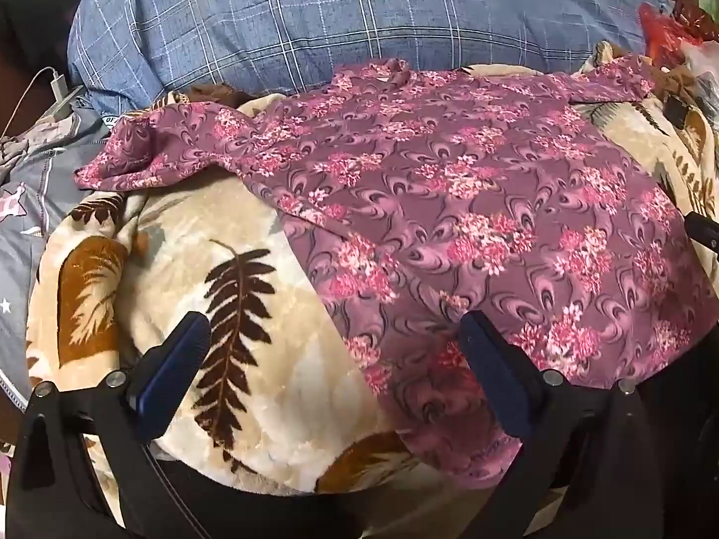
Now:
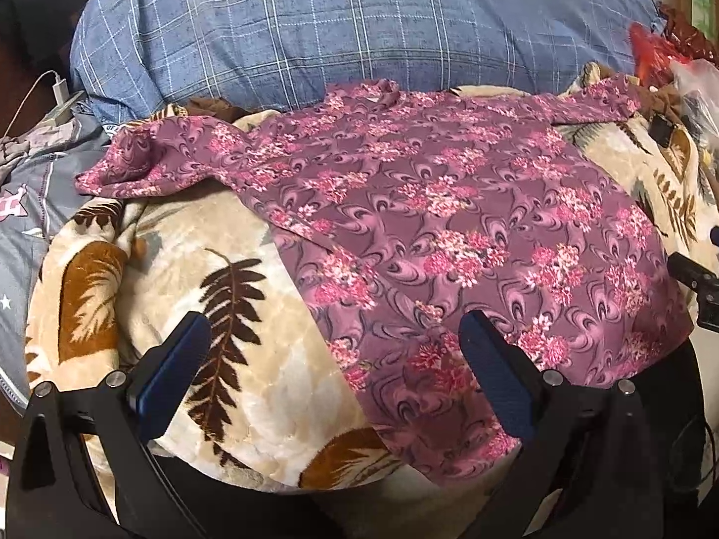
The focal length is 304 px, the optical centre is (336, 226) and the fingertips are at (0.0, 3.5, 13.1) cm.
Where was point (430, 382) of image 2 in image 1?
[457, 381]
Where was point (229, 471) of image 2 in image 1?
[241, 478]
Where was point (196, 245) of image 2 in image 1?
[200, 236]
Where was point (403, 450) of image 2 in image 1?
[427, 454]
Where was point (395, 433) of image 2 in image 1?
[419, 437]
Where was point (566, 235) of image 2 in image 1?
[593, 217]
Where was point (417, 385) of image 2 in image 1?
[443, 384]
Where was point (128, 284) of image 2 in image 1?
[129, 281]
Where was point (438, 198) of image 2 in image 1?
[458, 178]
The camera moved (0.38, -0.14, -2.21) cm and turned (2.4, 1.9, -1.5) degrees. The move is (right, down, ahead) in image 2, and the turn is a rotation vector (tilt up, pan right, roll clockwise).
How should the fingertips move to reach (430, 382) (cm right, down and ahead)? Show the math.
In image 1: (457, 381)
Lens distortion: too large to triangulate
Estimated depth: about 18.3 cm
Right of the camera: about 6.5 cm
Down from the camera: about 10.8 cm
Offset = (right, down, depth) - fingertips = (6.5, 10.8, 18.3) - (0.0, 3.5, 13.1) = (6.5, 7.3, 5.2) cm
Is that point where the fingertips would close? no
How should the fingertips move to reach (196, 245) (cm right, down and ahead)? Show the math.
In image 1: (200, 236)
Lens distortion: small
With the camera's turn undone = (200, 236) rotated by (-2.4, -1.9, 1.5) degrees = (187, 245)
Parallax in x = 187 - 196 = -9 px, too small to triangulate
Estimated depth: about 30.3 cm
Right of the camera: about -15.2 cm
Down from the camera: about 2.0 cm
Offset = (right, down, depth) - fingertips = (-15.2, 2.0, 30.3) - (0.0, 3.5, 13.1) = (-15.2, -1.5, 17.2) cm
Is that point where the fingertips would close? no
